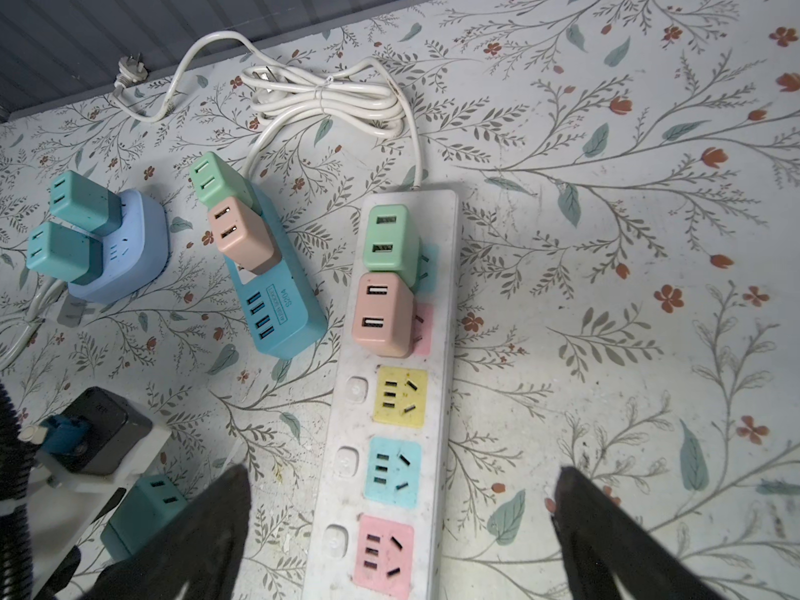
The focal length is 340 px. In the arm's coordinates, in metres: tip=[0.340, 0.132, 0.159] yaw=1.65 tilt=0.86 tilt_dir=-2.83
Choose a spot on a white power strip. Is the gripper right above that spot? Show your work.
White power strip: pixel (375, 542)
Where the gripper would land: (456, 451)
Offset right in the image ≈ -0.047 m
Offset up in the image ≈ -0.045 m
Image right, in the arm's axes = (cos(yaw), sin(yaw)) = (cos(1.65), sin(1.65)) = (-0.079, 0.997)
Image up, in the arm's axes = (-sin(yaw), cos(yaw)) = (-0.997, -0.079)
Move = offset right * image right + offset up * image up = -0.047 * (-0.079, 0.997) + (-0.045) * (-0.997, -0.079) = (0.049, -0.043) m
Goal = tip + move = (0.340, 0.132) + (0.049, -0.043) = (0.389, 0.089) m
Length of the move = sqrt(0.049^2 + (-0.043)^2) = 0.065 m
Lined up (within 0.02 m)? 0.065 >= 0.02, so no
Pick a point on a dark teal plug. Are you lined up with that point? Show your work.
Dark teal plug: pixel (65, 255)
Where the gripper would land: (456, 451)
Offset right in the image ≈ -0.330 m
Offset up in the image ≈ 0.152 m
Image right, in the arm's axes = (cos(yaw), sin(yaw)) = (cos(1.65), sin(1.65)) = (-0.079, 0.997)
Image up, in the arm's axes = (-sin(yaw), cos(yaw)) = (-0.997, -0.079)
Move = offset right * image right + offset up * image up = -0.330 * (-0.079, 0.997) + 0.152 * (-0.997, -0.079) = (-0.125, -0.341) m
Goal = tip + move = (0.340, 0.132) + (-0.125, -0.341) = (0.215, -0.209) m
Length of the move = sqrt((-0.125)^2 + (-0.341)^2) = 0.363 m
Lined up (within 0.02 m)? 0.363 >= 0.02, so no
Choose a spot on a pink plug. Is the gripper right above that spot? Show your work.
Pink plug: pixel (242, 232)
Where the gripper would land: (456, 451)
Offset right in the image ≈ -0.131 m
Offset up in the image ≈ 0.135 m
Image right, in the arm's axes = (cos(yaw), sin(yaw)) = (cos(1.65), sin(1.65)) = (-0.079, 0.997)
Image up, in the arm's axes = (-sin(yaw), cos(yaw)) = (-0.997, -0.079)
Move = offset right * image right + offset up * image up = -0.131 * (-0.079, 0.997) + 0.135 * (-0.997, -0.079) = (-0.124, -0.141) m
Goal = tip + move = (0.340, 0.132) + (-0.124, -0.141) = (0.216, -0.009) m
Length of the move = sqrt((-0.124)^2 + (-0.141)^2) = 0.188 m
Lined up (within 0.02 m)? 0.188 >= 0.02, so no
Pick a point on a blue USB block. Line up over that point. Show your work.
Blue USB block: pixel (135, 246)
Where the gripper would land: (456, 451)
Offset right in the image ≈ -0.294 m
Offset up in the image ≈ 0.171 m
Image right, in the arm's axes = (cos(yaw), sin(yaw)) = (cos(1.65), sin(1.65)) = (-0.079, 0.997)
Image up, in the arm's axes = (-sin(yaw), cos(yaw)) = (-0.997, -0.079)
Move = offset right * image right + offset up * image up = -0.294 * (-0.079, 0.997) + 0.171 * (-0.997, -0.079) = (-0.147, -0.307) m
Goal = tip + move = (0.340, 0.132) + (-0.147, -0.307) = (0.193, -0.175) m
Length of the move = sqrt((-0.147)^2 + (-0.307)^2) = 0.340 m
Lined up to begin with (within 0.02 m)? 0.340 >= 0.02, so no
